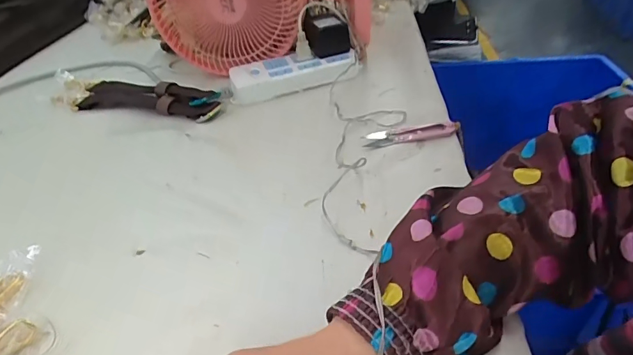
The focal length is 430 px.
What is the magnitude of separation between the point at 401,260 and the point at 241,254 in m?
0.17

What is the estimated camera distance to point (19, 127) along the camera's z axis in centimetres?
62.2

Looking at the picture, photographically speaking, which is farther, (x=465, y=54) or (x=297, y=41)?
(x=465, y=54)

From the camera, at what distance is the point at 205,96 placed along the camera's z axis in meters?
0.59

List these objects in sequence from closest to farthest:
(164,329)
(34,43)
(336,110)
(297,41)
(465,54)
1. (164,329)
2. (336,110)
3. (297,41)
4. (34,43)
5. (465,54)

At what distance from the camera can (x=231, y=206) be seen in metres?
0.43

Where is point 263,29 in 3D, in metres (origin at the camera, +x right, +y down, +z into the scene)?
(-0.083, -0.230, 0.663)

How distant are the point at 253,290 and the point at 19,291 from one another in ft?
0.63

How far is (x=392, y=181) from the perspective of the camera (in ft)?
1.43

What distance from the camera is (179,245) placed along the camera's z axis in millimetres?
391

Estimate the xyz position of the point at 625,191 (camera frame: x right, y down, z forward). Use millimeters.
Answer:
(181, 8, 250)

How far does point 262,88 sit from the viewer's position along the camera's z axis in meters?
0.60

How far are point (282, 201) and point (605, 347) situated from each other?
286mm

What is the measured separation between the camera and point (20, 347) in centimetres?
31.4

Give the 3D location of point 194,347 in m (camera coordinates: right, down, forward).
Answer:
(-0.089, 0.124, 0.312)

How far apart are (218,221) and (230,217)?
0.040 ft

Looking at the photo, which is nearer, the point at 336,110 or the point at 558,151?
the point at 558,151

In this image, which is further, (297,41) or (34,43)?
(34,43)

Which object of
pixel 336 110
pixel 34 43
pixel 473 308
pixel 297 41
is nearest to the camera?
pixel 473 308

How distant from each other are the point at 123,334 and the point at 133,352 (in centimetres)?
2.1

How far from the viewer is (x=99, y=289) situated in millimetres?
364

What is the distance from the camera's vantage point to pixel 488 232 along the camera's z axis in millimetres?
278

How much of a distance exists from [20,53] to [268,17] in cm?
58.2
